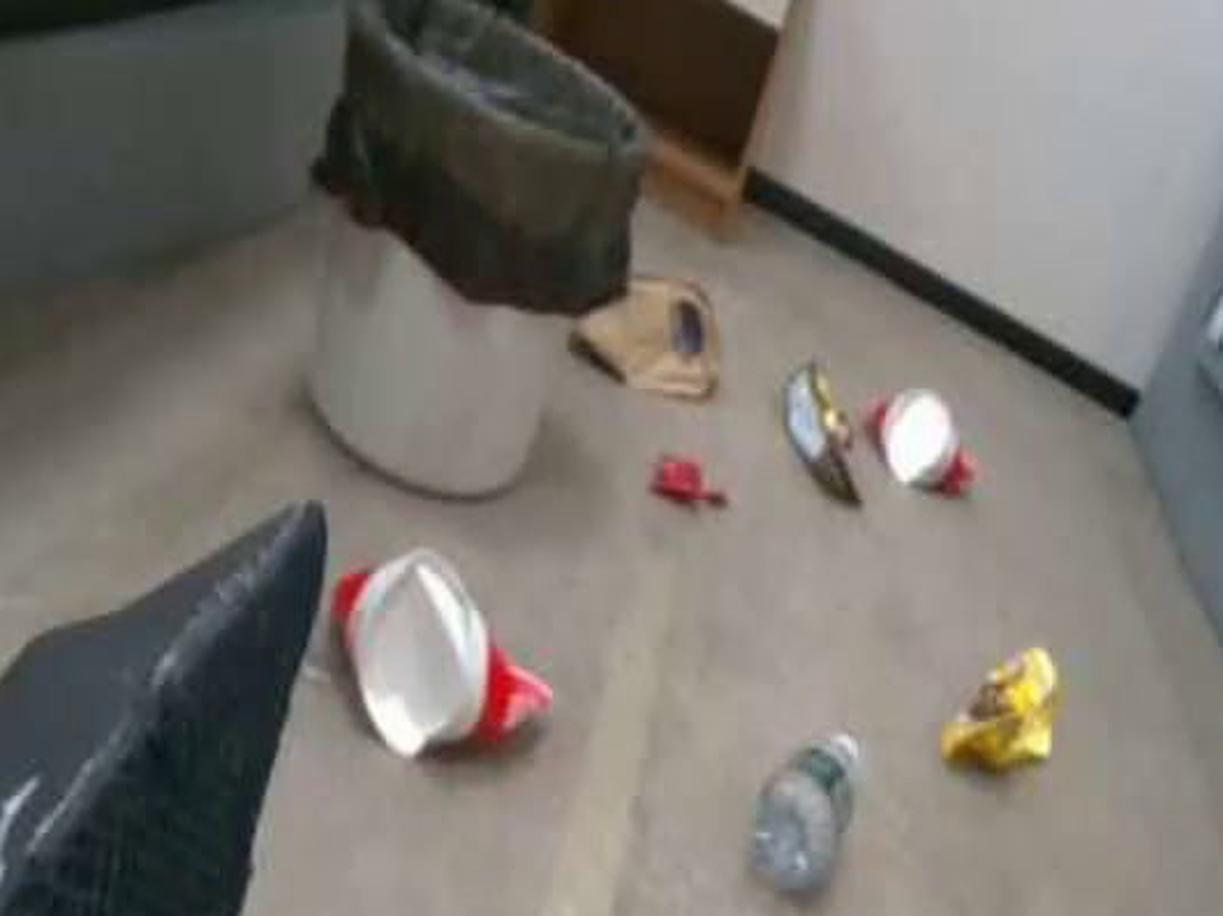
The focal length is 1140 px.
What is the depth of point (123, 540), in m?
0.756
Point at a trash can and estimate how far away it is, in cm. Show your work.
Pixel: (482, 163)
Opposite edges: (345, 216), (625, 279)
Size in pixels = √((625 − 345)² + (279 − 216)²) = 287 px
Physical size ≈ 22.8 cm
Depth = focal length × physical size ÷ size in pixels = 1140 × 22.8 ÷ 287 = 90.6 cm
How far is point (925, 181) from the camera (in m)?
2.089
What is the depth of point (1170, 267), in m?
2.071
